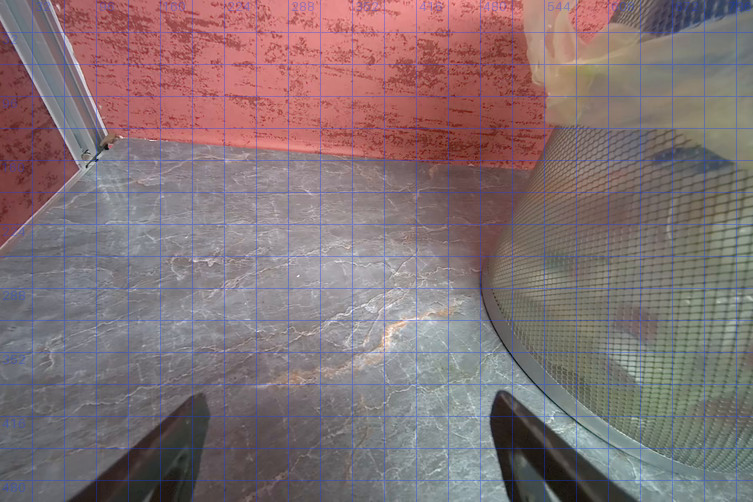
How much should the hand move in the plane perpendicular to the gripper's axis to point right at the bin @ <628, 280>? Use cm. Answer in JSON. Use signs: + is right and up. {"right_cm": 15.1, "up_cm": 0.4}
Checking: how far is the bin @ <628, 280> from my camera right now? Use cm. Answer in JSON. {"result_cm": 15.3}
